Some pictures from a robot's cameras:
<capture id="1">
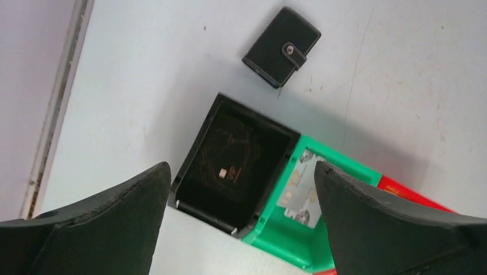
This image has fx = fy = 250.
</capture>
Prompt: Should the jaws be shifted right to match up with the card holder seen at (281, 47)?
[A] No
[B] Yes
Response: B

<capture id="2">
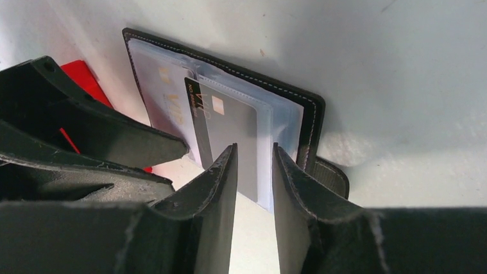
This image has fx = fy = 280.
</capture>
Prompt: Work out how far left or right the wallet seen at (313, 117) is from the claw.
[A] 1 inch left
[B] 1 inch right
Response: B

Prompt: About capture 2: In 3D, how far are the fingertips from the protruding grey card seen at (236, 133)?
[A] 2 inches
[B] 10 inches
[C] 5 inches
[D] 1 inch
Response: D

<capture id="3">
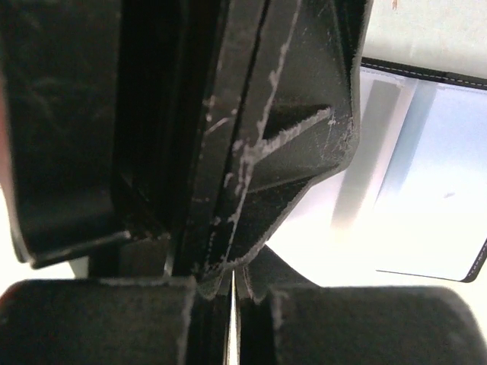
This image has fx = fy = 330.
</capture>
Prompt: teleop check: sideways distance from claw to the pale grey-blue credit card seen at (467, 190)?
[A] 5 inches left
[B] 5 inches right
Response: B

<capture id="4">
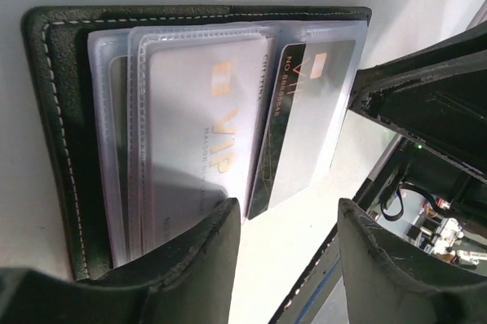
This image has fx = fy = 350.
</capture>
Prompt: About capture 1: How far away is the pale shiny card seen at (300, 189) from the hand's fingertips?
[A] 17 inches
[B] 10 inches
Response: B

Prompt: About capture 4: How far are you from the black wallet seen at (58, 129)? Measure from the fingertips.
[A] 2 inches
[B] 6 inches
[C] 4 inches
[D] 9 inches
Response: C

